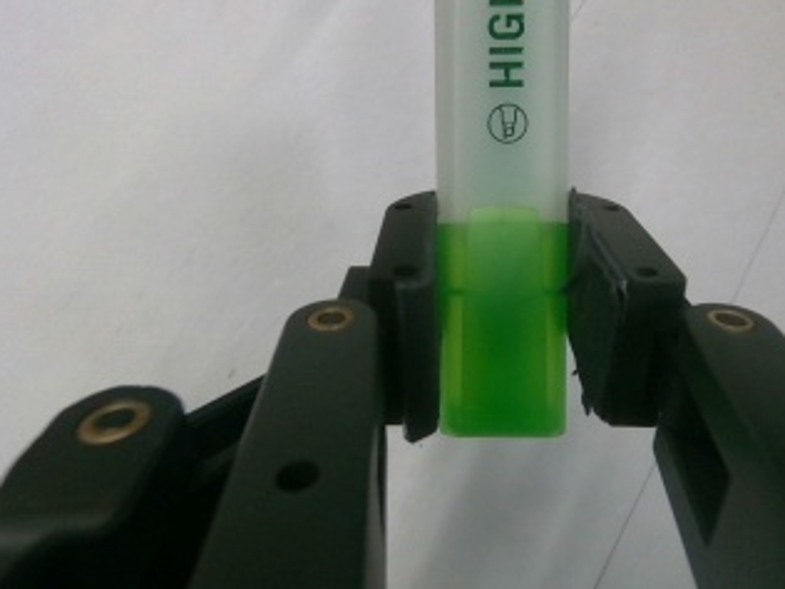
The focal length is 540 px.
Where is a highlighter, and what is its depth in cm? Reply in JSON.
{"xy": [503, 227], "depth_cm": 9.0}
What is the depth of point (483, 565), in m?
0.15
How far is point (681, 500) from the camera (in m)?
0.08
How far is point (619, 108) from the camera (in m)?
0.18
